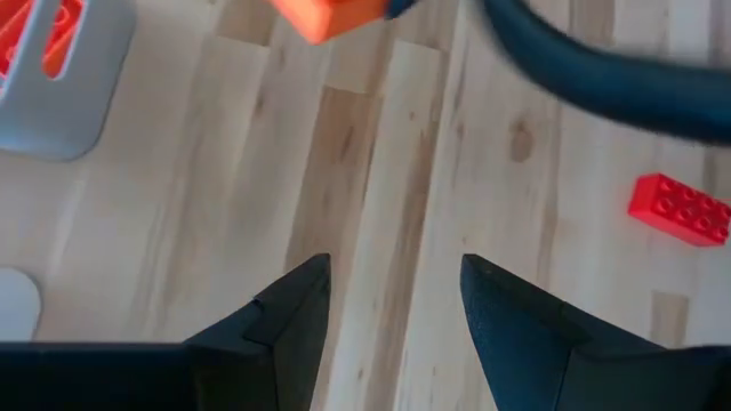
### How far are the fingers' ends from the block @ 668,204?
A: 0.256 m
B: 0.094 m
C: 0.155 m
A

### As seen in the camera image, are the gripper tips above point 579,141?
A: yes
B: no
B

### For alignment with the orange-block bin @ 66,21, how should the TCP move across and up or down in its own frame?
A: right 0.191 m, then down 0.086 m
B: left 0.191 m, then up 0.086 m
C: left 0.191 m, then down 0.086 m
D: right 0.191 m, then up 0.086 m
B

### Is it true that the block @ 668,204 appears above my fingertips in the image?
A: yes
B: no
A

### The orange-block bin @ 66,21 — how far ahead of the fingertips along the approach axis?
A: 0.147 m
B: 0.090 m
A

